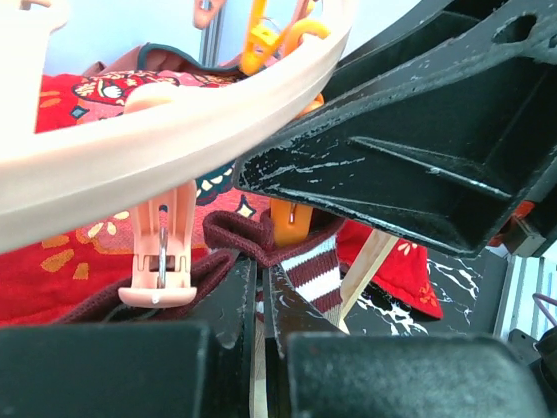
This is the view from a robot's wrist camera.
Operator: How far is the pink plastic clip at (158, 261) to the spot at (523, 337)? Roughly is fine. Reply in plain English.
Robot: The distance from the pink plastic clip at (158, 261) to the spot at (523, 337) is 616 mm.
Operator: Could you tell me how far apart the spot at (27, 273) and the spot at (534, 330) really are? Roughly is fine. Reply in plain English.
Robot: A string stretched from the spot at (27, 273) to the spot at (534, 330) would measure 664 mm.
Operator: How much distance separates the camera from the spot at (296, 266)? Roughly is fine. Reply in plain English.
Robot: The camera sees the spot at (296, 266) at a depth of 144 mm.
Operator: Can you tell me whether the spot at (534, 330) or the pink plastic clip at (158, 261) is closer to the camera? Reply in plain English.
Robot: Out of the spot at (534, 330) and the pink plastic clip at (158, 261), closest to the camera is the pink plastic clip at (158, 261).
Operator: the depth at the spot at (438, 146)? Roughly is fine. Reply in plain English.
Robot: The spot at (438, 146) is at a depth of 118 mm.
